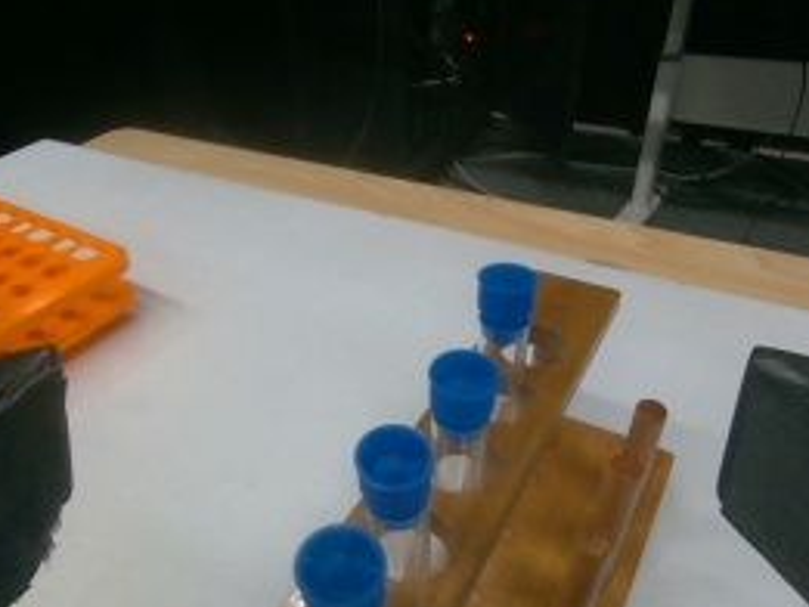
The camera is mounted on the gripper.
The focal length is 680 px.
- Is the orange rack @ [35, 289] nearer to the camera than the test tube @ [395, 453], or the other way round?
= test tube
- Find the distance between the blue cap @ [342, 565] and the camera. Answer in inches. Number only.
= 4.9
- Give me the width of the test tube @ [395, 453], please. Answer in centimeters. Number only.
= 1.3
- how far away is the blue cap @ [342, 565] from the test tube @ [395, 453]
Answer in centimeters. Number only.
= 2.8
